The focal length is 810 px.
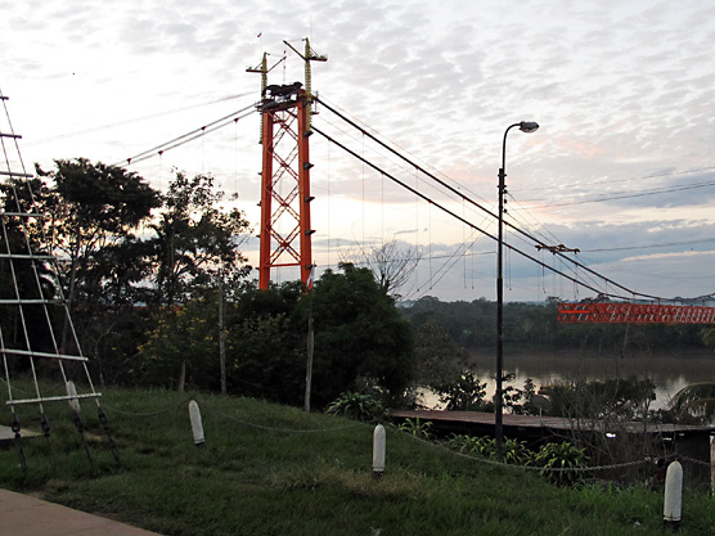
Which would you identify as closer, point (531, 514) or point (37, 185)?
point (531, 514)

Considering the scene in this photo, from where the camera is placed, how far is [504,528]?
6469mm

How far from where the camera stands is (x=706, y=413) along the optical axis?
59.2 feet

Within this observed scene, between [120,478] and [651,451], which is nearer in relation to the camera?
[120,478]

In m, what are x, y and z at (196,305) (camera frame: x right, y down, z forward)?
(-5.62, 1.29, 28.68)

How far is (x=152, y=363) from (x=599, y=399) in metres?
14.5

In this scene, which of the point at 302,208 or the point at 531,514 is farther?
the point at 302,208

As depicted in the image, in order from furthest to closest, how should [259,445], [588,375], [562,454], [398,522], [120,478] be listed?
[588,375] > [562,454] > [259,445] > [120,478] > [398,522]

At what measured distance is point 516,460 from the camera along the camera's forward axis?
16.1 meters

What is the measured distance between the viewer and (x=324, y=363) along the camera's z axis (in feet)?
84.8

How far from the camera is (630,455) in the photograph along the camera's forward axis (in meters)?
17.1

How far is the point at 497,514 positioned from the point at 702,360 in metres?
47.6

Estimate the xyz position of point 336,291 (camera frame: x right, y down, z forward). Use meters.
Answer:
(-0.69, 0.76, 26.90)

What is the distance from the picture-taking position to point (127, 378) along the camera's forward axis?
108 feet

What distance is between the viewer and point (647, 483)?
1032cm

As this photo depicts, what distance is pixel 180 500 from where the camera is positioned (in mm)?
7729

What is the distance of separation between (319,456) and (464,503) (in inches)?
136

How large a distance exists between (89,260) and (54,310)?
2.48m

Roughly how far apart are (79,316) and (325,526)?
3048cm

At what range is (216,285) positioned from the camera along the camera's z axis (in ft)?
109

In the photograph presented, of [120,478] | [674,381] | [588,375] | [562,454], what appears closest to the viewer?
[120,478]

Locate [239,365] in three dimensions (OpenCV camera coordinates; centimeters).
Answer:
(-384, 320, 2693)

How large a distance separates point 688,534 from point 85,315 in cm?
3214
